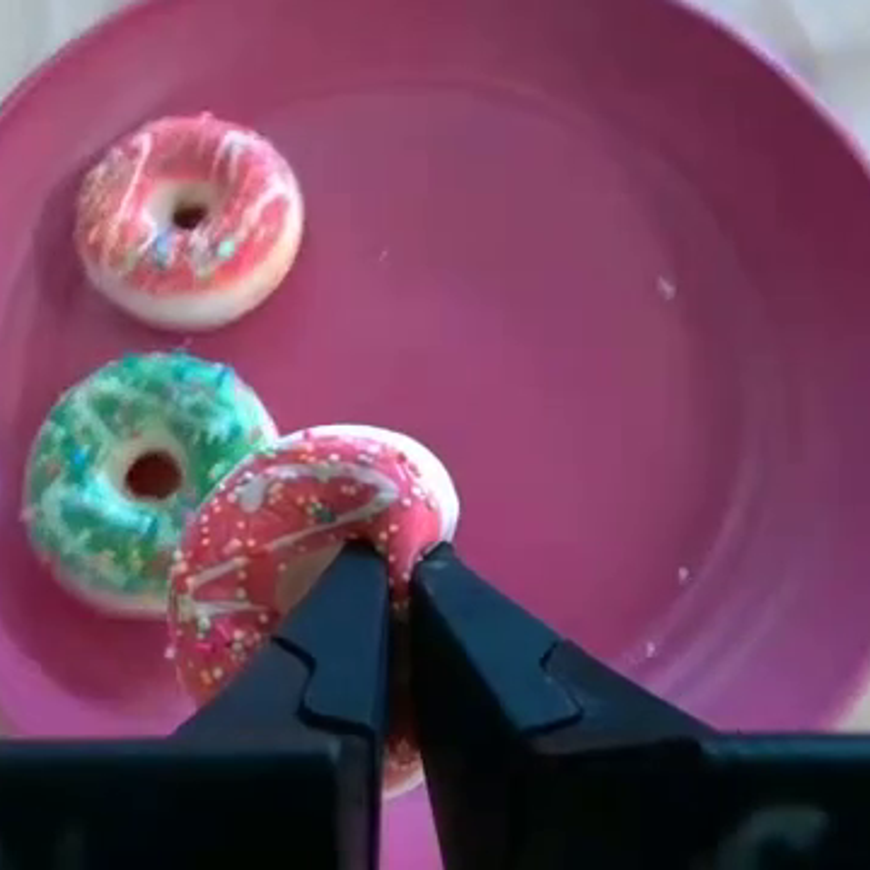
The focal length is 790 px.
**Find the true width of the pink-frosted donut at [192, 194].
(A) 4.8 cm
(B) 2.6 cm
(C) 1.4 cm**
A

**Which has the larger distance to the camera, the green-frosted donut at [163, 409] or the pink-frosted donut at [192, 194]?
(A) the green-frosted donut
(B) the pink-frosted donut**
B

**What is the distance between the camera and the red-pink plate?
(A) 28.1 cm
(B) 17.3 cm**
B

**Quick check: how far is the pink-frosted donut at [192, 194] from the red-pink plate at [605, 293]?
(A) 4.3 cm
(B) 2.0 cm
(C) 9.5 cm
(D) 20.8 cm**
C

